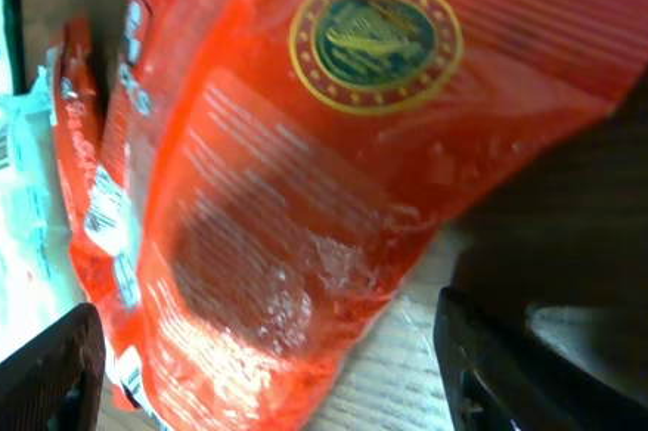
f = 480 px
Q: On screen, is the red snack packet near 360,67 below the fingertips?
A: No.
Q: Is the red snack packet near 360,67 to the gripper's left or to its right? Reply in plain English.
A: Relative to my fingers, the red snack packet near 360,67 is on my right.
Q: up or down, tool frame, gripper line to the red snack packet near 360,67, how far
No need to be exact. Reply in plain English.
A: In the gripper frame, the vertical correction needed to align with the red snack packet near 360,67 is 2 in up.
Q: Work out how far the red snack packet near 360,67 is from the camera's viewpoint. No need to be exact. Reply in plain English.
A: The red snack packet near 360,67 sits 3 in from the camera.
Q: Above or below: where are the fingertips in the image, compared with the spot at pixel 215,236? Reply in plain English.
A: The fingertips appear below the spot at pixel 215,236 in the image.
